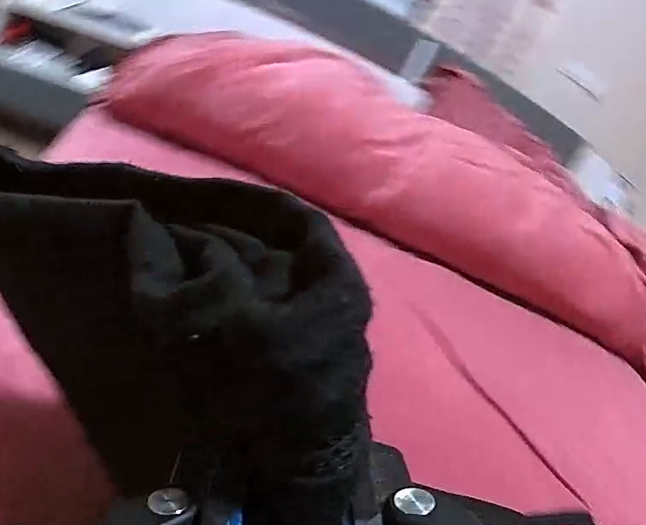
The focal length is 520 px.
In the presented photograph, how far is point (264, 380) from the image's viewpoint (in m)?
0.08

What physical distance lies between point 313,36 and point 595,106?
1.49 metres

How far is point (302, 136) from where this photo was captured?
0.76 meters

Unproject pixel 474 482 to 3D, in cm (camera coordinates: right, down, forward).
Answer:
(13.8, 19.7, 42.6)

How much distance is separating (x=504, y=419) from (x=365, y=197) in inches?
15.87

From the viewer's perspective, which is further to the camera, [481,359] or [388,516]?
[481,359]

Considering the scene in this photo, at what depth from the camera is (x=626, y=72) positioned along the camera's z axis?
2.21 m

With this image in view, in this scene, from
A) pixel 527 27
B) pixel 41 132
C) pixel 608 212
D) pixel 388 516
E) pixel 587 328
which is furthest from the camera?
pixel 527 27

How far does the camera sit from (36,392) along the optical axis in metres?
0.30

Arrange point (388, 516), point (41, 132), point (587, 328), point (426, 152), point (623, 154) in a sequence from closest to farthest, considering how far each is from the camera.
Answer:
point (388, 516)
point (426, 152)
point (587, 328)
point (41, 132)
point (623, 154)

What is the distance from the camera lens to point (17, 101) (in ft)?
4.58

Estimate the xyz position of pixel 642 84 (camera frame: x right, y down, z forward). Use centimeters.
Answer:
(168.9, -92.2, 225.6)

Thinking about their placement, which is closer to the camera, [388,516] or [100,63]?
[388,516]

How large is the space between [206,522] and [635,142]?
2.97 metres

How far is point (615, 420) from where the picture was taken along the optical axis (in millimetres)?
696

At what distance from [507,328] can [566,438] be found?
24.1 centimetres

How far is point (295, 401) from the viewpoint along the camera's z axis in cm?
7.8

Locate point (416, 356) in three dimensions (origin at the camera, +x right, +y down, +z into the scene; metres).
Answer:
(0.106, 0.105, 0.573)

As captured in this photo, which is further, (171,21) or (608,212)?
(171,21)

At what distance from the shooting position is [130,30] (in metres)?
1.57

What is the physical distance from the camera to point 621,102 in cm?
229.4

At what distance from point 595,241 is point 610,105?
1.79 metres

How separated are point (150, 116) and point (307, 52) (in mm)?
294
